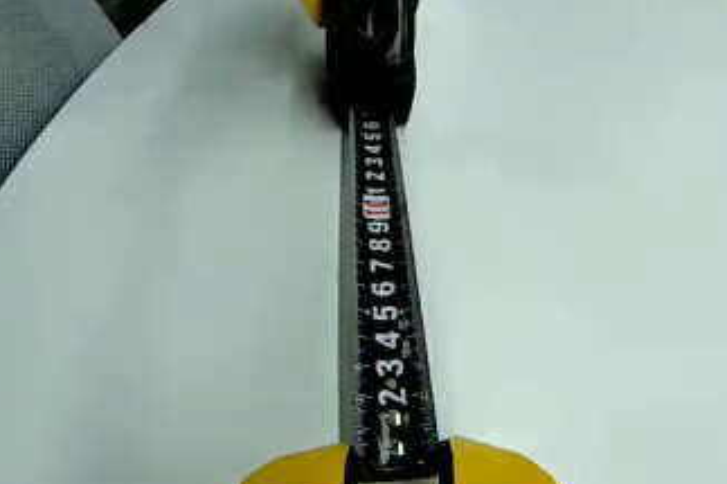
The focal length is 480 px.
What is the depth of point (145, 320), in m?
0.157
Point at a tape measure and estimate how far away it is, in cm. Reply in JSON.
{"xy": [397, 428], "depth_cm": 12.0}
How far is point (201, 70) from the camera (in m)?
0.301
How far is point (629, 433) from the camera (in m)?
0.132
